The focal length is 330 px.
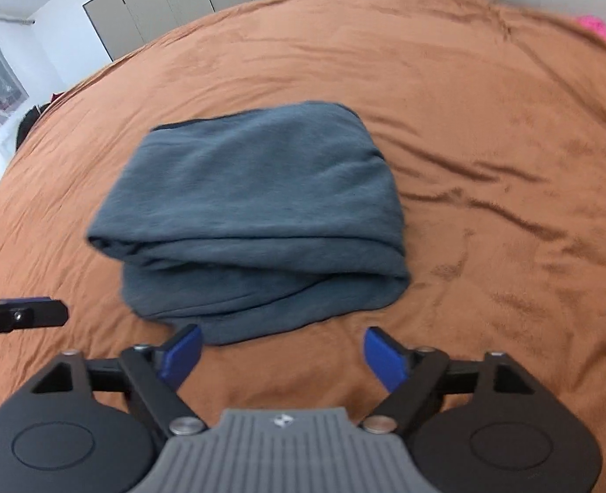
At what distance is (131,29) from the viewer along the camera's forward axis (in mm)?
2650

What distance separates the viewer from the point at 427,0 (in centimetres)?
71.2

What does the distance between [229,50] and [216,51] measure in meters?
0.049

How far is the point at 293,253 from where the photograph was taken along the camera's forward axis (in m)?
0.199

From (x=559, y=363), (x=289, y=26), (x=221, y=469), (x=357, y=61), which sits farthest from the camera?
(x=289, y=26)

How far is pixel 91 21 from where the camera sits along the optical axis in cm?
241.4

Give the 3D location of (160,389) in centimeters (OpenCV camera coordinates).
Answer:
(-3.6, 3.6, 7.1)

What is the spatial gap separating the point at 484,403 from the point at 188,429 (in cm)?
6.9

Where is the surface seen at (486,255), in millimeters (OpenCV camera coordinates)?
(140, 7, 220)

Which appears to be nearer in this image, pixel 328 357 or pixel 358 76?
pixel 328 357

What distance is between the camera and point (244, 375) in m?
0.209

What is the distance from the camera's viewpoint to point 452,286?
0.215 metres

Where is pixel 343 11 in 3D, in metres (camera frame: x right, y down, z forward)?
(0.119, -0.649, 0.720)

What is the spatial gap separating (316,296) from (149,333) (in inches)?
5.77

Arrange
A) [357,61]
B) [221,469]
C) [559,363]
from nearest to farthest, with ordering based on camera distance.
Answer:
[221,469], [559,363], [357,61]

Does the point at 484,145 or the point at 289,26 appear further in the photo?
the point at 289,26

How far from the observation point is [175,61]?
714 millimetres

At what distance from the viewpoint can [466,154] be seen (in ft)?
0.926

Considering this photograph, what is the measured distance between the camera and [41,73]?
95.72 inches

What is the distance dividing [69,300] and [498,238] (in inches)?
16.91

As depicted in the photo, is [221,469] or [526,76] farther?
[526,76]

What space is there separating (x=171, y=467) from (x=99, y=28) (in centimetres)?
419.4

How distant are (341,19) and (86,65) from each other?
376.7 cm
